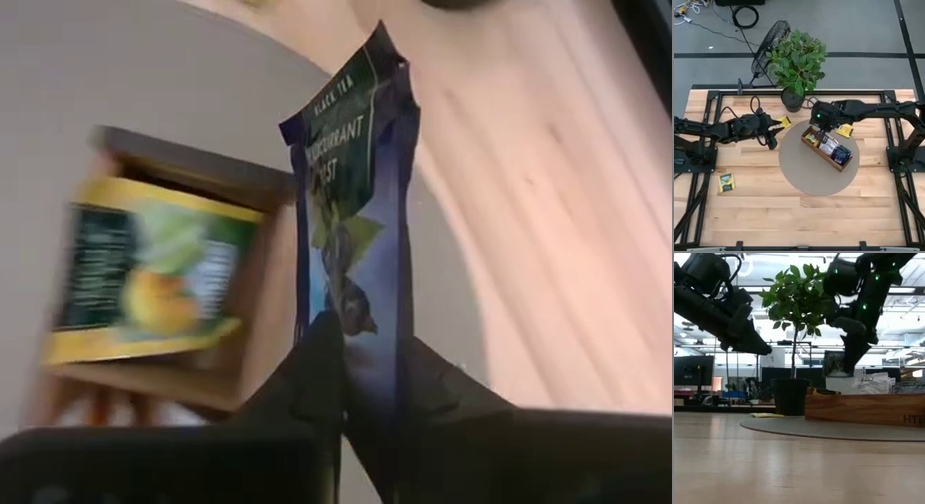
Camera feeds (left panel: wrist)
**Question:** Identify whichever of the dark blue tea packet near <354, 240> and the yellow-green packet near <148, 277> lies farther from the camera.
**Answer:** the yellow-green packet

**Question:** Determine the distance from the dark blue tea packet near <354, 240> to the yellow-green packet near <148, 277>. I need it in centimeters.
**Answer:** around 10.1 centimeters

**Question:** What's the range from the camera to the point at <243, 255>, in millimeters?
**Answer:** around 184 millimeters

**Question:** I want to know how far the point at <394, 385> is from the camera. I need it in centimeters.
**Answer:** around 7.3 centimeters

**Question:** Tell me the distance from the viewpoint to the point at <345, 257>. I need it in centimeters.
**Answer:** around 9.7 centimeters

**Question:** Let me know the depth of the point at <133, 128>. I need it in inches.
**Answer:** around 8.0 inches

